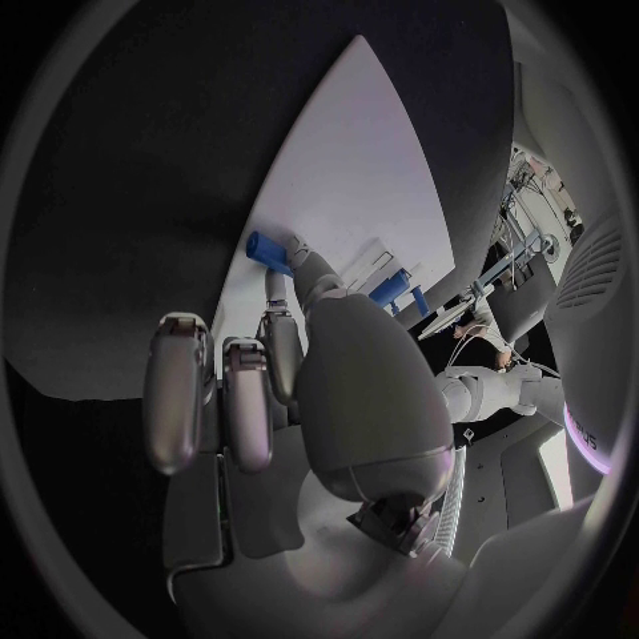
Do you think the point at (290,140) or the board at (360,161) is closer to the camera?

The point at (290,140)

Do you think the point at (414,196) or the peg at (265,246) is closer to the camera?

The peg at (265,246)

Do you think the point at (273,241) or the point at (308,149) is closer to the camera?

The point at (308,149)

Do you think the point at (463,242) or the point at (398,268) is closer to the camera?

The point at (398,268)

